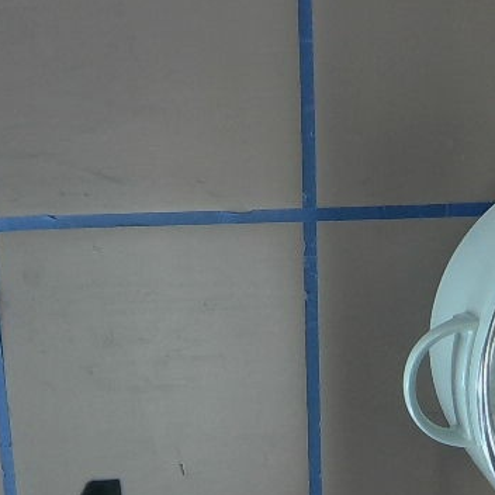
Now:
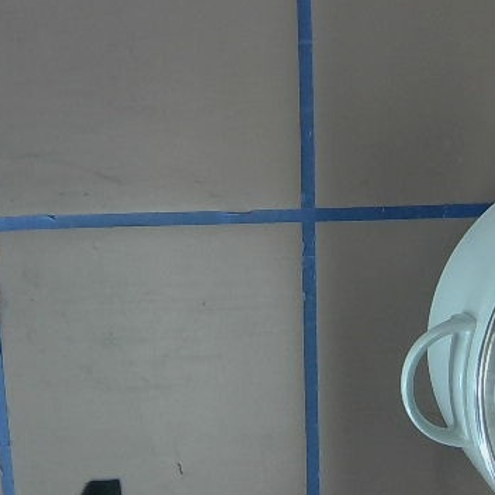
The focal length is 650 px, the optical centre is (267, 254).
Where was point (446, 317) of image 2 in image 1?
[448, 316]
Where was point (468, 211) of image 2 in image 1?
[470, 210]
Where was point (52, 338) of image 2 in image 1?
[53, 338]
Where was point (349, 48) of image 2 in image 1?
[350, 47]
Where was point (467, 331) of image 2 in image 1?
[470, 330]
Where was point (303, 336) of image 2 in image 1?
[304, 336]
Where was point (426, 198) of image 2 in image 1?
[428, 198]
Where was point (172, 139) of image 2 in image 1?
[172, 139]
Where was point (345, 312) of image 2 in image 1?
[346, 312]
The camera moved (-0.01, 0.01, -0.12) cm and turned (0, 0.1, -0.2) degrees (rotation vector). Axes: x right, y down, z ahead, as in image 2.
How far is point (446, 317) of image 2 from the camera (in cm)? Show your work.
Same point in image 1: (448, 316)
Lens distortion: small
Corrected for the turn = (448, 316) rotated by (0, -0.1, 0.2) degrees = (447, 317)
Shift in x = 447 − 446 = 1 px, too small to triangulate
Depth by eye ≈ 40.3 cm
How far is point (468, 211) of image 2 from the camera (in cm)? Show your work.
Same point in image 1: (470, 210)
Lens distortion: small
Corrected for the turn = (470, 210) rotated by (0, -0.1, 0.2) degrees = (469, 211)
Shift in x = 469 − 468 = 1 px, too small to triangulate
Depth by eye ≈ 46.8 cm
